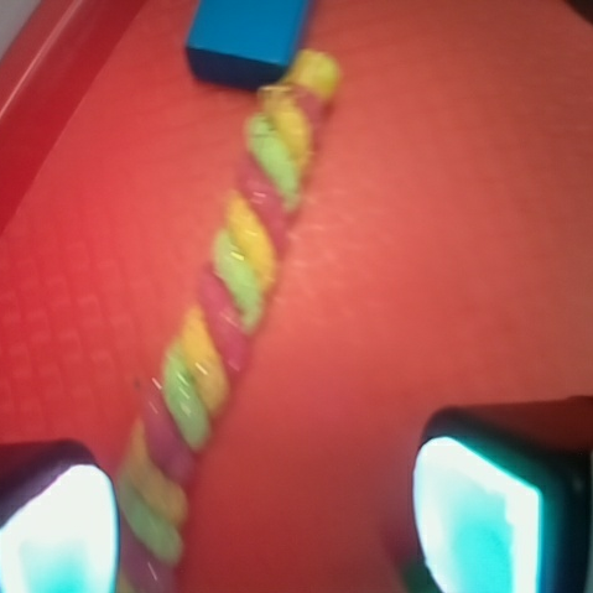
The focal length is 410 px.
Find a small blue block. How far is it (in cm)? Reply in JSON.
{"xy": [243, 42], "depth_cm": 11.1}
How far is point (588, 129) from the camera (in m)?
0.115
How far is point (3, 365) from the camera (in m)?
0.118
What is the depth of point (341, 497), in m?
0.110
